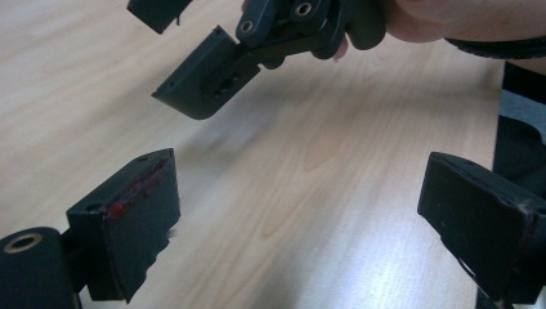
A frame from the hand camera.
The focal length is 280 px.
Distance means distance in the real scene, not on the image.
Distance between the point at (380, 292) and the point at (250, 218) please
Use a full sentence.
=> The distance of the point at (380, 292) from the point at (250, 218) is about 8.7 centimetres.
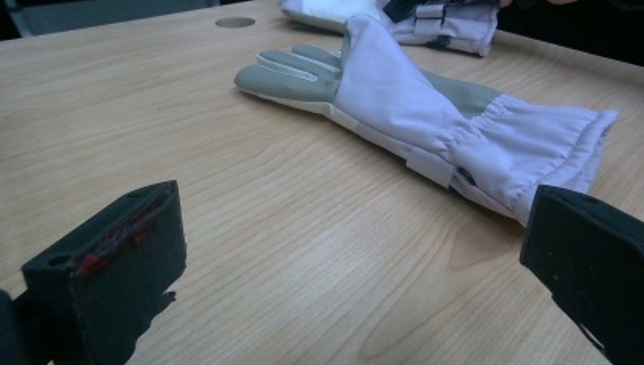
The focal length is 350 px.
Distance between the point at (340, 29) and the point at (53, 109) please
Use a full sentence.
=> The distance of the point at (340, 29) from the point at (53, 109) is about 29.1 centimetres.
